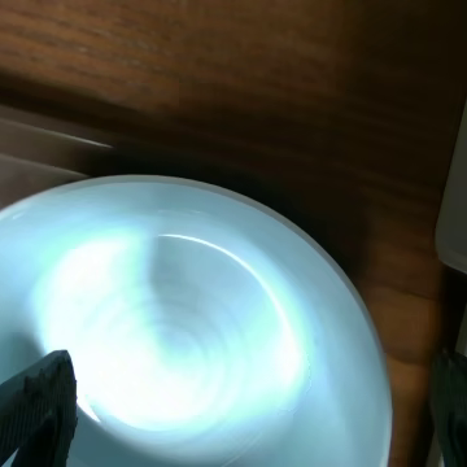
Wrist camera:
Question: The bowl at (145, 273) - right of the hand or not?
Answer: No.

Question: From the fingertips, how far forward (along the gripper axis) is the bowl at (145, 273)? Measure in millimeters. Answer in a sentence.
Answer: The forward distance from the fingertips along the gripper's axis to the bowl at (145, 273) is 50 mm.

